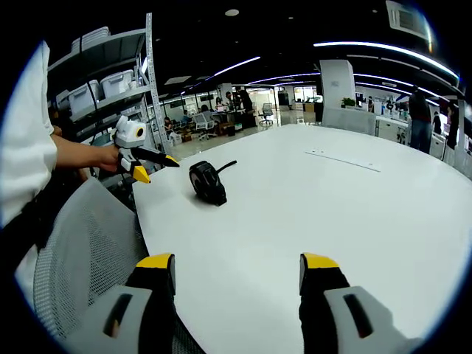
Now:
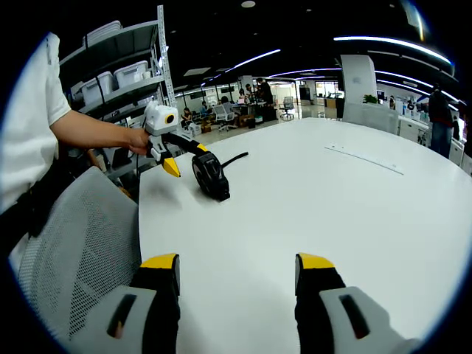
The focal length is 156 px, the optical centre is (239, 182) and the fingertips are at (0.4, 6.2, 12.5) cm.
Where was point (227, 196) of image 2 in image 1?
[224, 201]
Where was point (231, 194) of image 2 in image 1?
[227, 199]
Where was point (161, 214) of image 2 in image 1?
[164, 220]
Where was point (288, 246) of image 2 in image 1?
[284, 247]
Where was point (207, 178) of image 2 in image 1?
[206, 185]
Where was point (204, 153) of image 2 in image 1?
[201, 163]
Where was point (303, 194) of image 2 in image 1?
[291, 195]
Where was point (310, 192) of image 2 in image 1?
[298, 193]
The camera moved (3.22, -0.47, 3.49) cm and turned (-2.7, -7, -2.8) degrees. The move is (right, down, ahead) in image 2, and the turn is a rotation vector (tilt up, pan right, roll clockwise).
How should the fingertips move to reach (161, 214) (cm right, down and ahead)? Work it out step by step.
Same point in image 1: (164, 220)
Lens distortion: small
Corrected for the turn = (164, 220) rotated by (2.7, 7, 2.8) degrees = (185, 208)
Parallax in x = 185 − 161 = 24 px
Pixels from centre = 185 − 239 = -54 px
Depth = (focal length × move right − pixels from centre × move ahead) / parallax = (156 × 3.22 − (-54) × 3.49) / 24 = (502.32 − (-188.46)) / 24 = 690.78 / 24 = 28.8 cm
Right of the camera ≈ -15.9 cm
Down from the camera ≈ 6.7 cm
Offset = (right, down, depth) − fingertips = (-15.9, 6.7, 28.8) − (0.4, 6.2, 12.5) = (-16.3, 0.5, 16.3) cm
Between the fingers? no
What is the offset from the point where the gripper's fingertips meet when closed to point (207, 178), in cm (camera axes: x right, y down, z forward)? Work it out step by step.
Same point in image 1: (206, 185)
Lens distortion: small
Corrected for the turn = (206, 185) rotated by (2.7, 7, 2.8) degrees = (226, 177)
Parallax in x = 226 − 207 = 19 px
Pixels from centre = 226 − 239 = -13 px
Depth = (focal length × move right − pixels from centre × move ahead) / parallax = (156 × 3.22 − (-13) × 3.49) / 19 = (502.32 − (-45.37)) / 19 = 547.69 / 19 = 28.8 cm
Right of the camera = (x − centre x) × depth / focal length = (207 − 239) × 28.8 / 156 = -5.9 cm
Down from the camera = (y − centre y) × depth / focal length = (178 − 182) × 28.8 / 156 = -0.7 cm
Offset = (right, down, depth) − fingertips = (-5.9, -0.7, 28.8) − (0.4, 6.2, 12.5) = (-6.3, -6.9, 16.3) cm
Between the fingers? no
